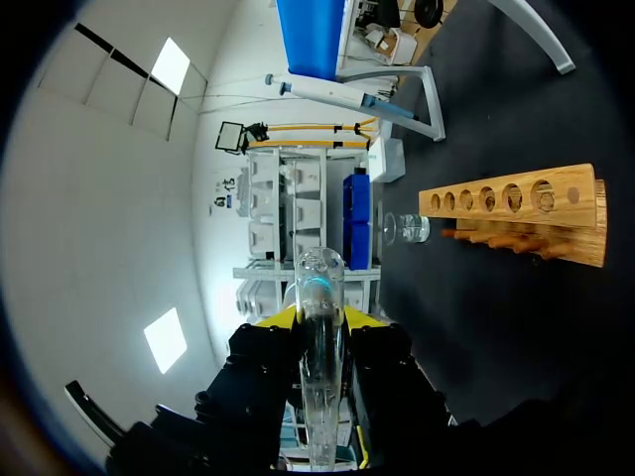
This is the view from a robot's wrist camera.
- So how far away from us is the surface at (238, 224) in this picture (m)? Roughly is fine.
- Roughly 2.38 m.
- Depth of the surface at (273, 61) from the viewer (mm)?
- Roughly 2168 mm.
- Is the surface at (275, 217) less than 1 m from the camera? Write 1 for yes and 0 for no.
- 0
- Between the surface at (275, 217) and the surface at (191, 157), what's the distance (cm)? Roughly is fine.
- Roughly 162 cm.
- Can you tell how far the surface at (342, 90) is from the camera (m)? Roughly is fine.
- Roughly 0.24 m.
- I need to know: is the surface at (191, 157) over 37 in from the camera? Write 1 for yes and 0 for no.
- 1
